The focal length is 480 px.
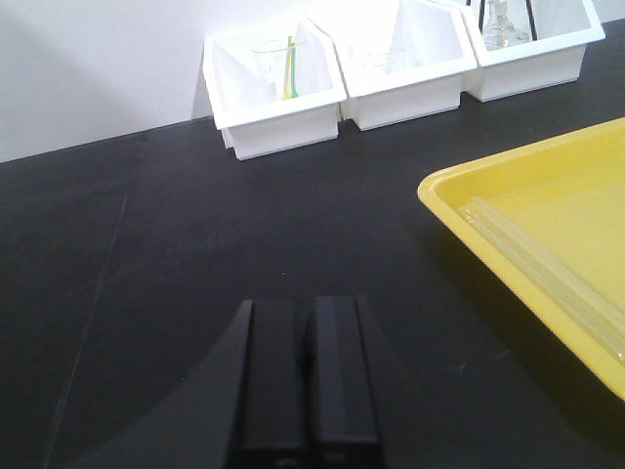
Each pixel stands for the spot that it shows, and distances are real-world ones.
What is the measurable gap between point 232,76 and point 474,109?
0.313 m

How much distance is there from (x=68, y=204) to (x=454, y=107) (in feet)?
1.570

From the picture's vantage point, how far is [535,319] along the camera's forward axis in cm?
30.5

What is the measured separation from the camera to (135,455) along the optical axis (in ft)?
0.207

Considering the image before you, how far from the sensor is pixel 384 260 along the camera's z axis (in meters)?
0.378

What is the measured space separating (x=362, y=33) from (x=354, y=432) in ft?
2.361

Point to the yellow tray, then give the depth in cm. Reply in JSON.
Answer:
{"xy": [458, 191], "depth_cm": 40.5}

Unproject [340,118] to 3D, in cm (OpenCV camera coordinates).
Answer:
(4.8, -12.1, 61.8)

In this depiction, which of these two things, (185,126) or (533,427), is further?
(185,126)

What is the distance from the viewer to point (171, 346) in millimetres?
340

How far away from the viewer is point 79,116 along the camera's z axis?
0.724m

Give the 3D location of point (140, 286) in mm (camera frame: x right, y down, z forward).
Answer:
(-137, 62, 407)

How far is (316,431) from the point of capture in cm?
7.3

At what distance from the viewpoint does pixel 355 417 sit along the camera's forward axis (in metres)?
0.075

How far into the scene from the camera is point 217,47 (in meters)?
0.667

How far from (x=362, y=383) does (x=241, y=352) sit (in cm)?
2.3

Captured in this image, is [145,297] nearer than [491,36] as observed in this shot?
Yes

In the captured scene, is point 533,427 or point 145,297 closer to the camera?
point 533,427
